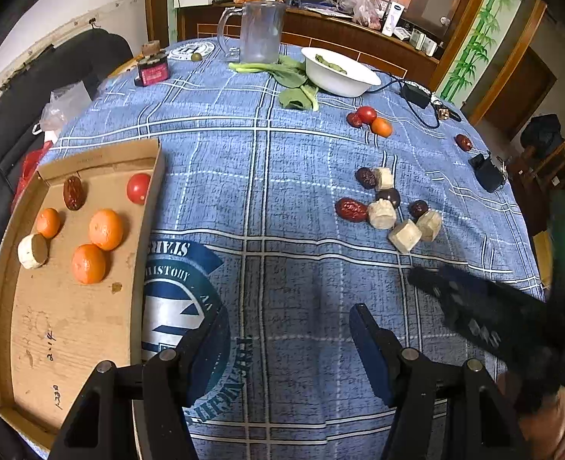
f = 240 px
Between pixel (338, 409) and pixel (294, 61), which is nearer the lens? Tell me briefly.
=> Pixel (338, 409), it seems.
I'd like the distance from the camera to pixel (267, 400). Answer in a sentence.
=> The camera is 13.8cm from pixel (267, 400).
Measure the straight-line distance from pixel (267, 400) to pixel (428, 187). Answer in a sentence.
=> I'd say 28.7cm.
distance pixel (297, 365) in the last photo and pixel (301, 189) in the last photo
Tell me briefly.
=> Close to 16.6cm.
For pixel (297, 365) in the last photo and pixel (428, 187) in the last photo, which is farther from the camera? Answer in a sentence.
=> My answer is pixel (428, 187) in the last photo.
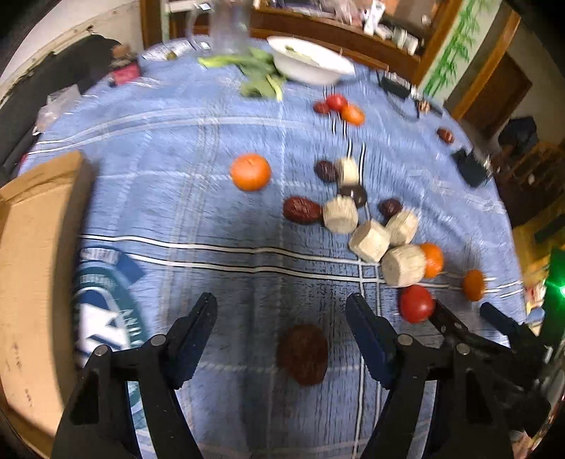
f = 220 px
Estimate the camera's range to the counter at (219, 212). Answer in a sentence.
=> It's 17.2cm away.
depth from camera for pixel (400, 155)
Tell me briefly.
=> 25.2cm, roughly.
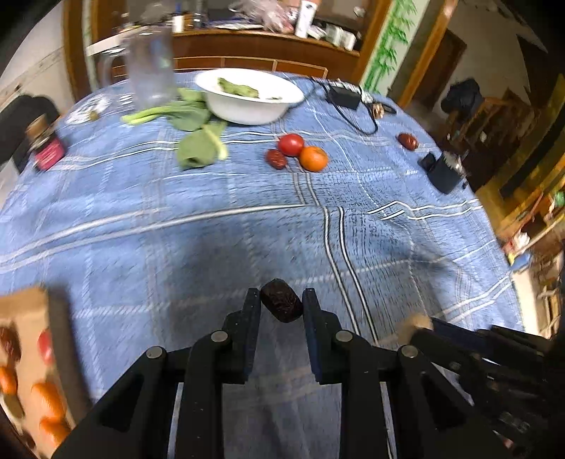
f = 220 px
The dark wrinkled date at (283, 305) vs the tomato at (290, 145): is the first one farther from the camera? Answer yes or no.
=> no
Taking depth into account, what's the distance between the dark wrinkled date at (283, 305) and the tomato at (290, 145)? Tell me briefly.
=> Around 19.3cm, point to point.
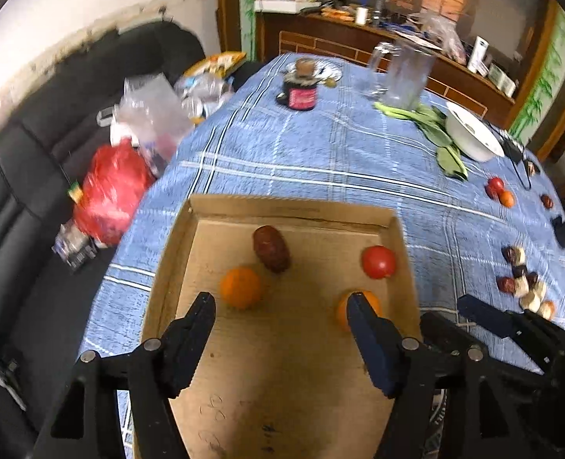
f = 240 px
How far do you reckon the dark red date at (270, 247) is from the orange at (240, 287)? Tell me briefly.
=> About 4.4cm, straight-line.
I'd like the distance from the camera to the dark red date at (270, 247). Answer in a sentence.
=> It's about 20.3cm away.
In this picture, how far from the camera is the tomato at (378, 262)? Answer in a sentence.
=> It's 20.0cm away.
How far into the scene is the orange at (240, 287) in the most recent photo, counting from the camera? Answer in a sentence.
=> It's about 17.9cm away.
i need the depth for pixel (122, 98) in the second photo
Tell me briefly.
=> Estimated at 21.6cm.
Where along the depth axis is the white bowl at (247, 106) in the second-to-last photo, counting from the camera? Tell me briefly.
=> Maybe 22.5cm.
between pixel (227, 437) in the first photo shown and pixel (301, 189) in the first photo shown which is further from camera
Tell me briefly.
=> Pixel (301, 189) in the first photo shown, by depth.
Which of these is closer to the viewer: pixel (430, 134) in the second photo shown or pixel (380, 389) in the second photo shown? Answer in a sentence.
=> Pixel (380, 389) in the second photo shown is the nearer one.
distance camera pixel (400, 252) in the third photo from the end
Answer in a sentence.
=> Pixel (400, 252) in the third photo from the end sits about 15.3cm away.
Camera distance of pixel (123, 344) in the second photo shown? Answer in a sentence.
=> It's about 11.3cm away.
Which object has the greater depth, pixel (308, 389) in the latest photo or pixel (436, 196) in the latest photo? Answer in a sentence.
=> Pixel (436, 196) in the latest photo is farther.
